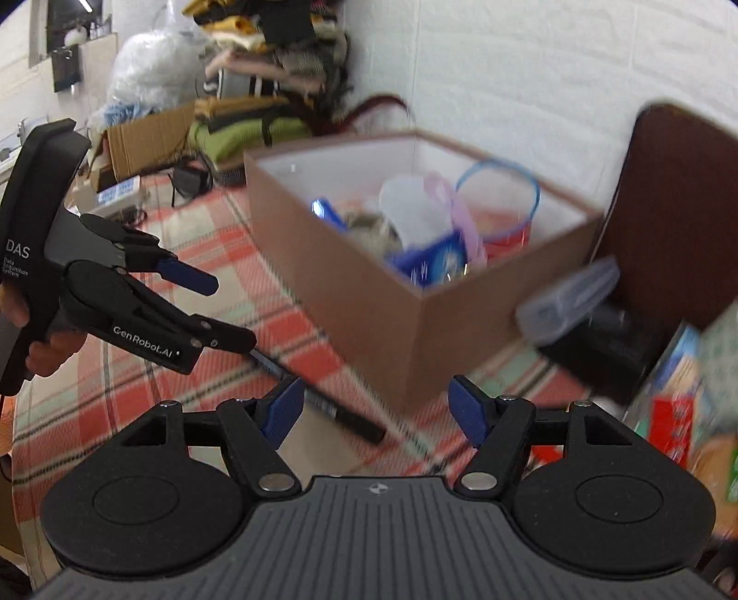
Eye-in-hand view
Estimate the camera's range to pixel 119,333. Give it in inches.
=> 5.5 in
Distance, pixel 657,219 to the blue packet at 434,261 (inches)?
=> 8.8 in
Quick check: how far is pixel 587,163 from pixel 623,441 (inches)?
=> 13.1 in
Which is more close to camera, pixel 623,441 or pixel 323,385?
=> Pixel 623,441
